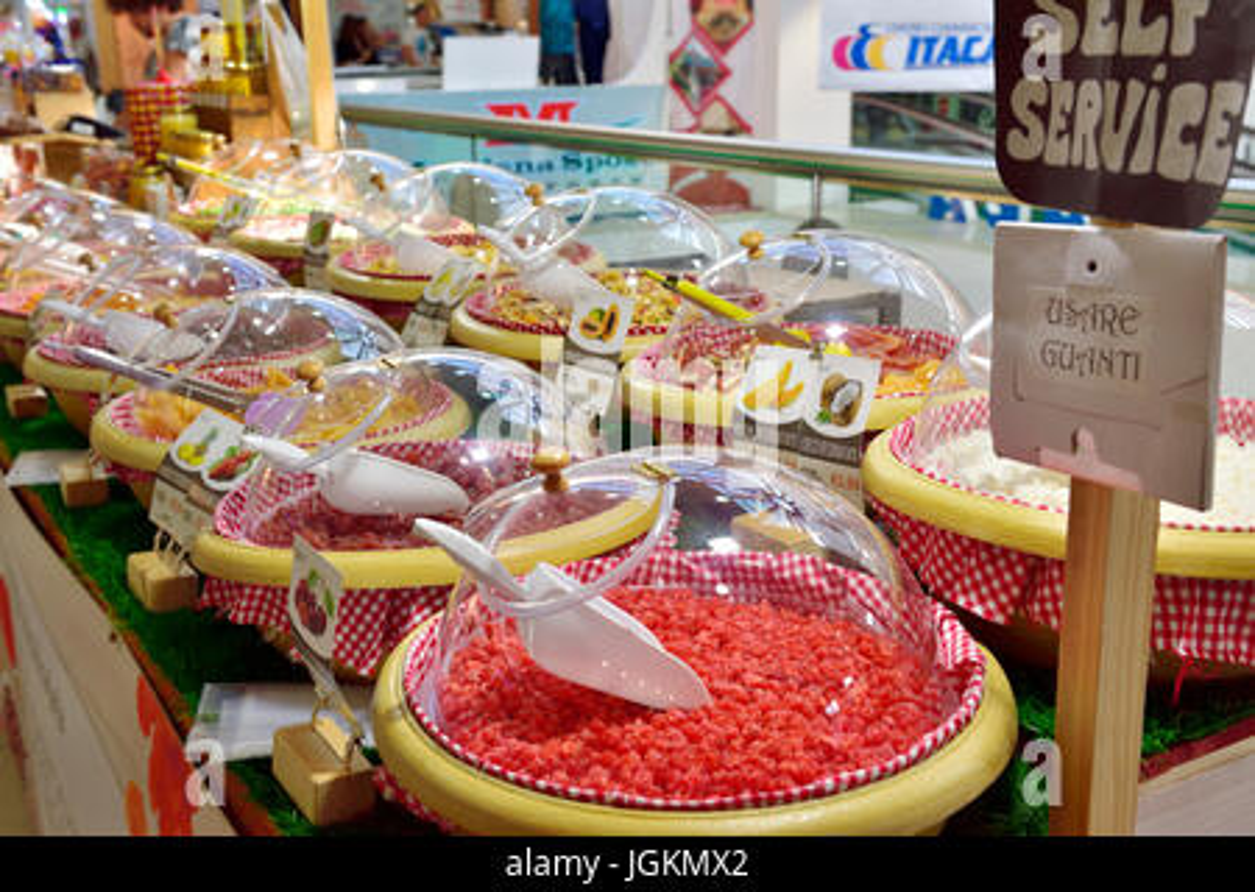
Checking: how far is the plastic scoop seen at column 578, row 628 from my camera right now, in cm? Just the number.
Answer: 130.0
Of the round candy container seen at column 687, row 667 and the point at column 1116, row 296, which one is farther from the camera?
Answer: round candy container seen at column 687, row 667
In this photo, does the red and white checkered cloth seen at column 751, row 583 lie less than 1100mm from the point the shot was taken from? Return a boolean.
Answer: false
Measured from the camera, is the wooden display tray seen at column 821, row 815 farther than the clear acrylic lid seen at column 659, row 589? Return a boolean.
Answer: false
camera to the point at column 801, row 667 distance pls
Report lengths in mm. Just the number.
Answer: 1345
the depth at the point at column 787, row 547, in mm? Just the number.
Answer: 1463
